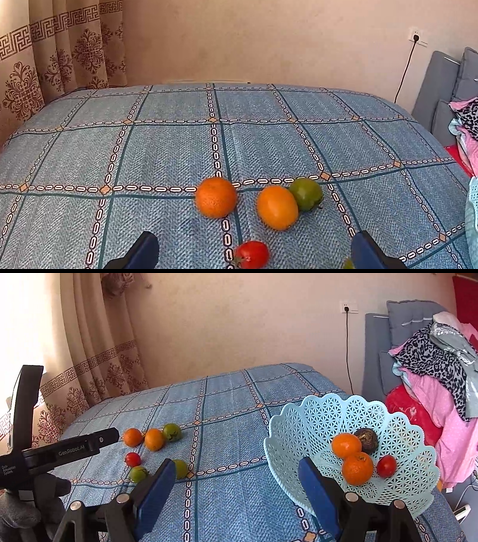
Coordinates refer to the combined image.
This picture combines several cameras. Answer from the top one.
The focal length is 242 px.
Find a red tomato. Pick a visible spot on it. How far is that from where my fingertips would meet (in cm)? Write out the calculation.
Where the fingertips would meet: at (252, 229), depth ≈ 13.1 cm
Red tomato: at (252, 255), depth ≈ 17.7 cm
Ahead = object depth - fingertip depth = 17.7 - 13.1 = 4.6 cm
Right of the fingertips ≈ 0.0 cm
Down from the fingertips ≈ 3.3 cm
Straight-line distance = sqrt(ahead^2 + right^2 + down^2) = sqrt(4.6^2 + 0.0^2 + 3.3^2) = 5.7 cm
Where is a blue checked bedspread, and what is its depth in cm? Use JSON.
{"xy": [161, 160], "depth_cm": 26.7}
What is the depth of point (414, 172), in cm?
30.1
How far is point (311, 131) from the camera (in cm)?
35.3
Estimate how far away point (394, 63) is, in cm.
110.6
